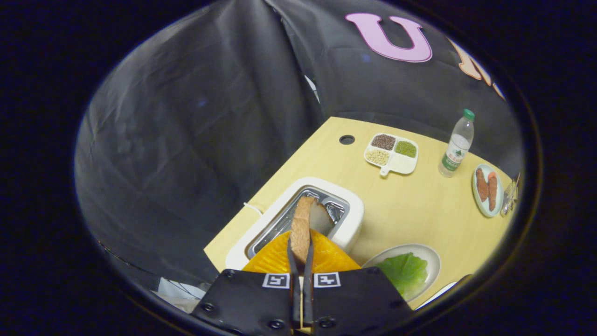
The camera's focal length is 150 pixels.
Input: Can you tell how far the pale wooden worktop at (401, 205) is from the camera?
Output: The pale wooden worktop at (401, 205) sits about 26.5 cm away.
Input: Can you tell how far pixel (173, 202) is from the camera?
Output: Pixel (173, 202) sits about 40.3 cm away.
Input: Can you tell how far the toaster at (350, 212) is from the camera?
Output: The toaster at (350, 212) sits about 14.5 cm away.
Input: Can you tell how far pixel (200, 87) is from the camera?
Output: Pixel (200, 87) sits about 32.4 cm away.
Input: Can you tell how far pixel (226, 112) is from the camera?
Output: Pixel (226, 112) sits about 43.2 cm away.
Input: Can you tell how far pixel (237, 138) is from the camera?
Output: Pixel (237, 138) sits about 50.1 cm away.
